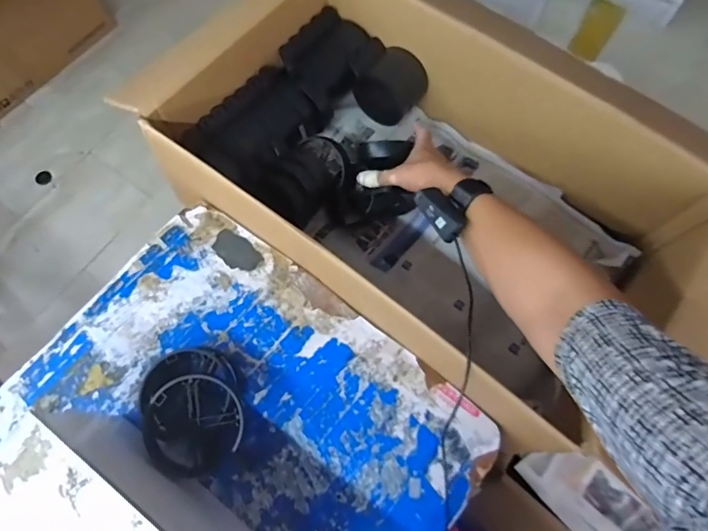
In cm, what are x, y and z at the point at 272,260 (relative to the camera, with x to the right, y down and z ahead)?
(-10.7, -0.7, 58.6)

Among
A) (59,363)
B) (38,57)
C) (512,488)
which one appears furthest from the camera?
(38,57)

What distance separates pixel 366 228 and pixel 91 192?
3.668ft

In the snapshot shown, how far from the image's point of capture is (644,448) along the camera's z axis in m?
0.300

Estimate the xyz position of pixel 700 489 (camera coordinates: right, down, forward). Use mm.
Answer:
(195, 126, 258)

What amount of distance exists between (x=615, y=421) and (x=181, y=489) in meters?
0.394

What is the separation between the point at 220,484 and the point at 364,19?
69.9cm

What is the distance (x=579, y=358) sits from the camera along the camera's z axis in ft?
1.226

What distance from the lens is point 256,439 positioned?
51.7 cm

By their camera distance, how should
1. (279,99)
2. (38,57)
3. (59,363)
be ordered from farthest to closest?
(38,57) → (279,99) → (59,363)

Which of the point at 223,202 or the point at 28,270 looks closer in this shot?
the point at 223,202

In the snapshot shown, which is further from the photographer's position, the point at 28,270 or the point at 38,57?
the point at 38,57

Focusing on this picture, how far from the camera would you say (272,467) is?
1.658 feet

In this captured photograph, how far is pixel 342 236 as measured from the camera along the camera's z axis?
28.54 inches

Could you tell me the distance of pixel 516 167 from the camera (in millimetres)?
735

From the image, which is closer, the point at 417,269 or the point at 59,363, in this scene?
the point at 59,363

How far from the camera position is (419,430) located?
516mm

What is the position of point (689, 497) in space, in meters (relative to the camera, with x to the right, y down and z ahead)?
(0.193, 0.133, 0.264)

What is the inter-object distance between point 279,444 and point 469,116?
0.550 metres

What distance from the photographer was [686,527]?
0.263 metres

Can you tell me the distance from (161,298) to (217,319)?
0.080 meters

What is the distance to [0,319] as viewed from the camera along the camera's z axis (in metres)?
1.300

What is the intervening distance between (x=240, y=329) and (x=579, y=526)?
0.673 metres
